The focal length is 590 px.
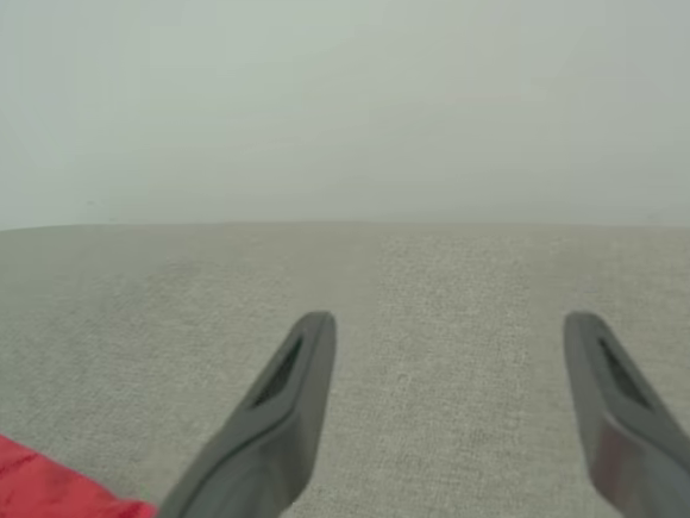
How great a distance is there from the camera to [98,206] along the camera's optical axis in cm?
91.7

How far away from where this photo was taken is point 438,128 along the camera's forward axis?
63.0 centimetres

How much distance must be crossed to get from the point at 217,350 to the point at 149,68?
0.493m

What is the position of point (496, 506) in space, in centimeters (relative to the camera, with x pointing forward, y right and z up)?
(22.7, 6.1, -10.2)

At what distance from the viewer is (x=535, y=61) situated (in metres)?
0.555

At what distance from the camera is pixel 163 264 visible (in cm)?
50.0

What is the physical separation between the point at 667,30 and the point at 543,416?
41.6 centimetres

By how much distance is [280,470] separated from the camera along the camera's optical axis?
8.0cm

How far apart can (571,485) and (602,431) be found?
17.3cm

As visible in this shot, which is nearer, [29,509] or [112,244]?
[29,509]

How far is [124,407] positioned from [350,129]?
42.5 cm

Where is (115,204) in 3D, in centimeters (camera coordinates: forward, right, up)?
(89.7, -32.1, 7.6)

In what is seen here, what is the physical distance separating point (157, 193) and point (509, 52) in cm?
51.5

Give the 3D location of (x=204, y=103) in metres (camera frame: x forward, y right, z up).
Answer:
(0.738, -0.163, 0.184)

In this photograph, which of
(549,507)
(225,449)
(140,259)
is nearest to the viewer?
(225,449)

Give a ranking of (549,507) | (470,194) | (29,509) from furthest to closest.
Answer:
(470,194) > (29,509) > (549,507)

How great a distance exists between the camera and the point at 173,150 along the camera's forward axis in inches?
31.39

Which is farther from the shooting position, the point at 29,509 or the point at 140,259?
the point at 140,259

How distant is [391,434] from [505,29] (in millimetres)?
433

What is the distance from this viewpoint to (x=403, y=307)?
1.202 ft

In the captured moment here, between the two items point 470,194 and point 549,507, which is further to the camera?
point 470,194

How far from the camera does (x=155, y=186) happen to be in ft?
2.775

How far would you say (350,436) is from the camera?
0.279 m
